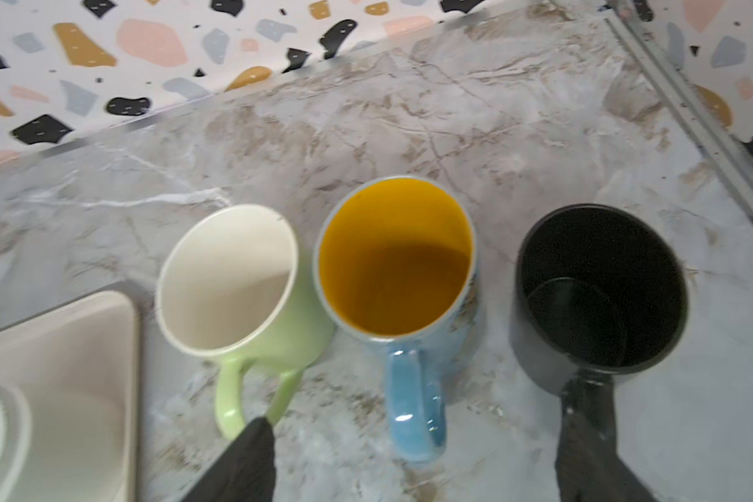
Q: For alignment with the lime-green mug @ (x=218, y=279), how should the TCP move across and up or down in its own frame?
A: 0.13 m left, then 0.08 m down
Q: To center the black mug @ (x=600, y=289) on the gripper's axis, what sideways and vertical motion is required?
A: 0.12 m right, then 0.09 m down
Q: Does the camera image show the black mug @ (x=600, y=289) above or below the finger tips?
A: above
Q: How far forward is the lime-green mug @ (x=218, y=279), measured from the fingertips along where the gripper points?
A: 0.15 m
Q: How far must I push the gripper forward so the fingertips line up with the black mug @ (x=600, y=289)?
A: 0.17 m
